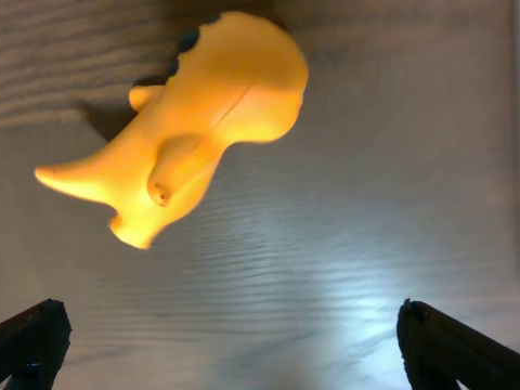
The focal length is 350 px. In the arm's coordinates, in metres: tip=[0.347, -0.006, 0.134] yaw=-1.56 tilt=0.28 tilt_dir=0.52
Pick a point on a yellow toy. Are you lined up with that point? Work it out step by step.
Yellow toy: pixel (228, 101)
Where the gripper would land: (257, 199)
Gap right in the picture ~ -0.012 m
Gap up in the picture ~ 0.061 m
Picture right, in the arm's axes = (cos(yaw), sin(yaw)) = (cos(-1.56), sin(-1.56)) = (0.011, -1.000)
Picture up, in the arm's axes = (-sin(yaw), cos(yaw)) = (1.000, 0.011)
Move = gap right * picture right + gap up * picture up = -0.012 * (0.011, -1.000) + 0.061 * (1.000, 0.011) = (0.061, 0.013) m
Target = tip + move = (0.347, -0.006) + (0.061, 0.013) = (0.408, 0.007) m
Length of the move = sqrt(0.061**2 + 0.013**2) = 0.062 m
Lined up (within 0.02 m)? 0.062 >= 0.02, so no
